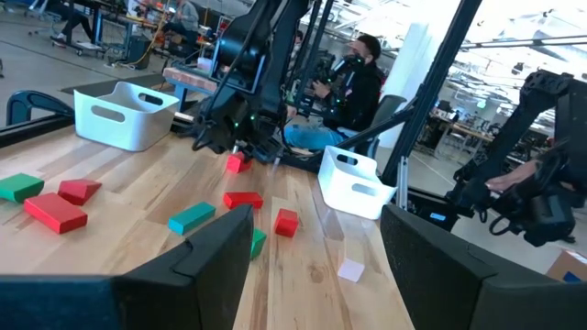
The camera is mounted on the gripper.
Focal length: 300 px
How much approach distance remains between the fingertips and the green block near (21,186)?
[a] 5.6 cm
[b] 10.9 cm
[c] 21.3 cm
c
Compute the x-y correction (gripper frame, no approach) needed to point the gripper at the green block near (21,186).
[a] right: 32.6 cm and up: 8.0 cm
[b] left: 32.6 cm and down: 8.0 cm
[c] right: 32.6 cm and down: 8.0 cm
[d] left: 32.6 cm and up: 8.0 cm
b
